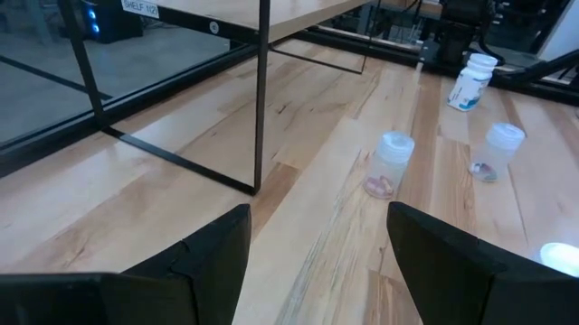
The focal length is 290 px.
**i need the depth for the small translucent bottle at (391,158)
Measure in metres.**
0.268

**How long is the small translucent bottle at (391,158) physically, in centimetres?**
6.8

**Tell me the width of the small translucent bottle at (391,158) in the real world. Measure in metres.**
0.033

